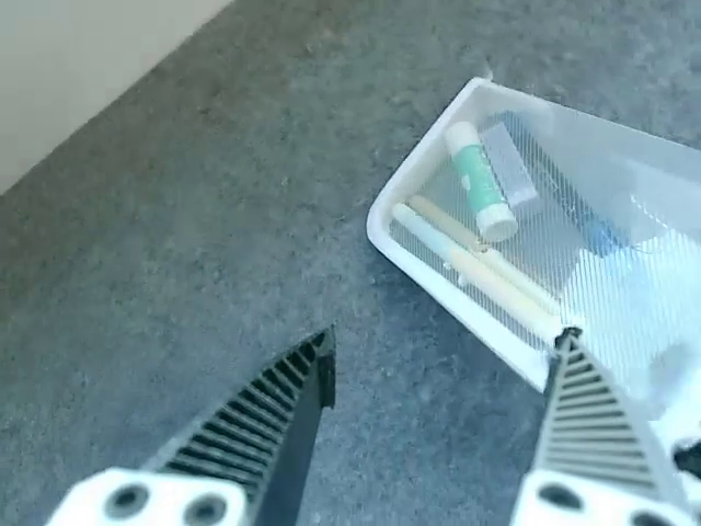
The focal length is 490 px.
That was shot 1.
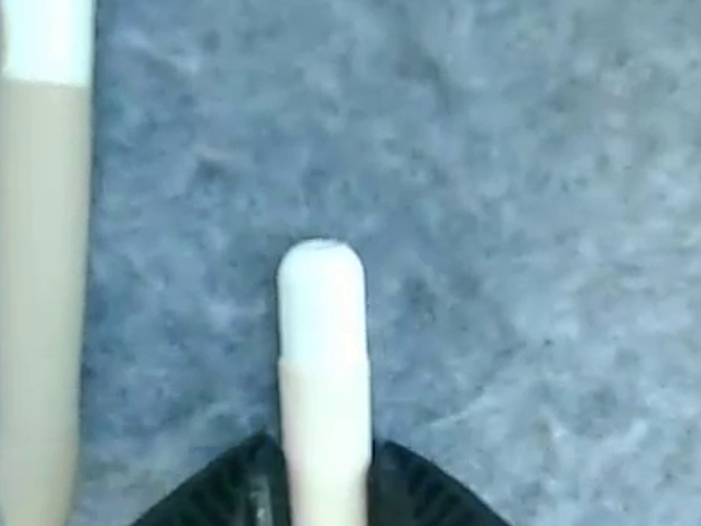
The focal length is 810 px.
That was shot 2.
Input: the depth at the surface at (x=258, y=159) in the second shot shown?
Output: roughly 113 mm
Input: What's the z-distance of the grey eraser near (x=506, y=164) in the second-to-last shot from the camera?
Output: roughly 283 mm
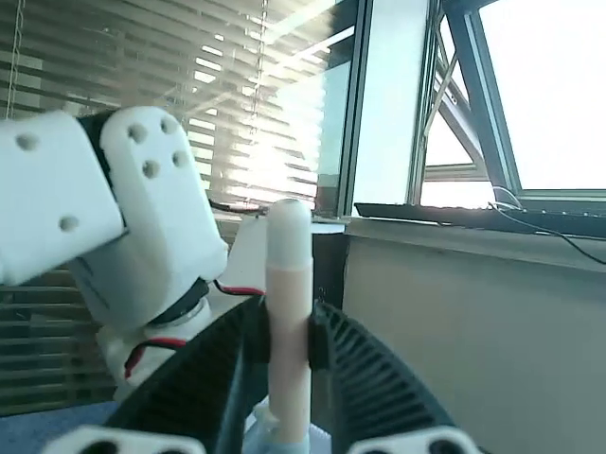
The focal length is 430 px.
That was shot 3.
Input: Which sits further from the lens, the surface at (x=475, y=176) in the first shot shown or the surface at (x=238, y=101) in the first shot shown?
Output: the surface at (x=238, y=101) in the first shot shown
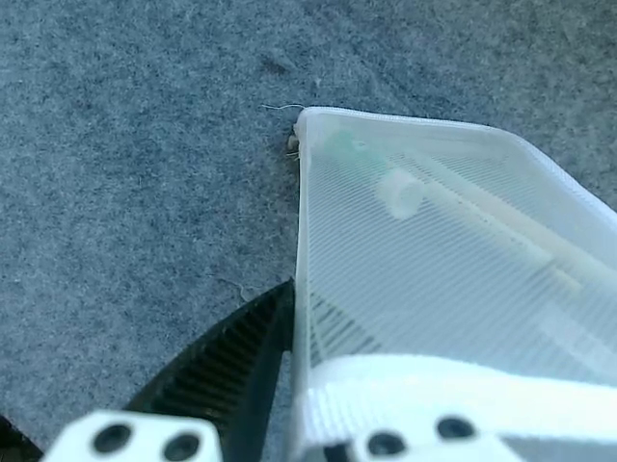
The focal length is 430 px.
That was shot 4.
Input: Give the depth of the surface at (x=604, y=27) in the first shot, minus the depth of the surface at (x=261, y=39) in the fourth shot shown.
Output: 48 mm
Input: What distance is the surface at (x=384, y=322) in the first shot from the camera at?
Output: roughly 308 mm
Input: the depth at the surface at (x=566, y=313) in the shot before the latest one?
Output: roughly 432 mm
